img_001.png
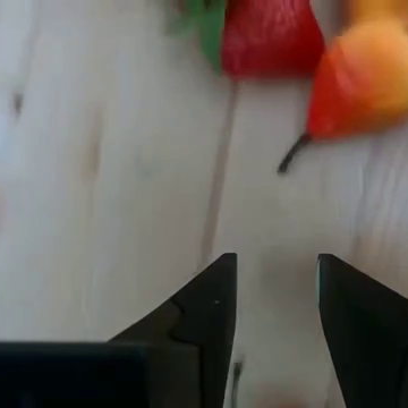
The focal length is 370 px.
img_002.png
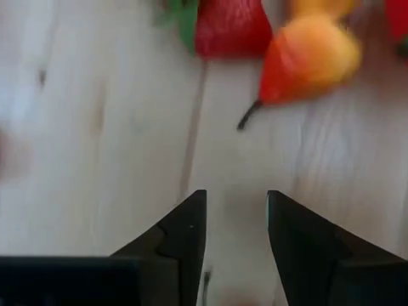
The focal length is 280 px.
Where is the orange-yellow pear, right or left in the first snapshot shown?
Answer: Right.
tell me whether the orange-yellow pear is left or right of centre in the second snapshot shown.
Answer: Right.
